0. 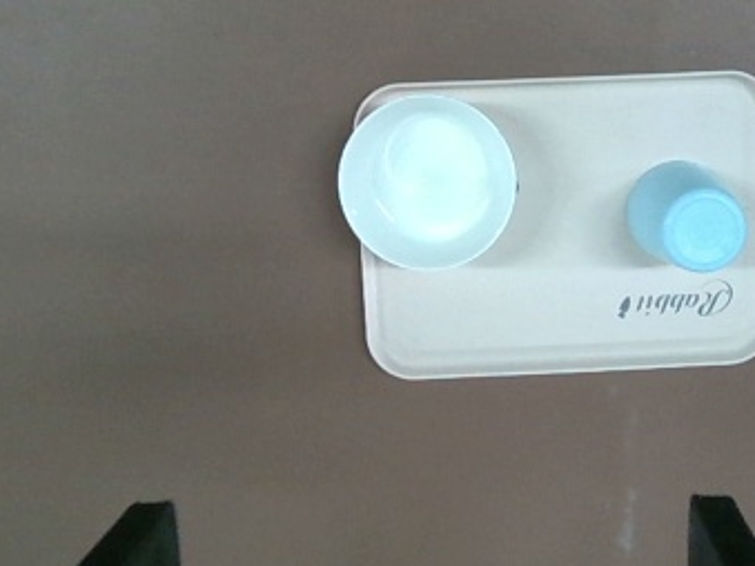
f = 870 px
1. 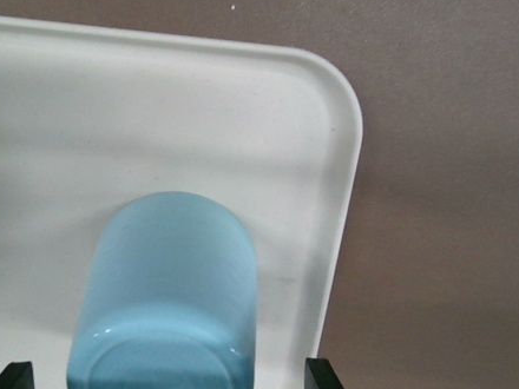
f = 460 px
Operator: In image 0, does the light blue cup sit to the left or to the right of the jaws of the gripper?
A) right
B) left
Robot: A
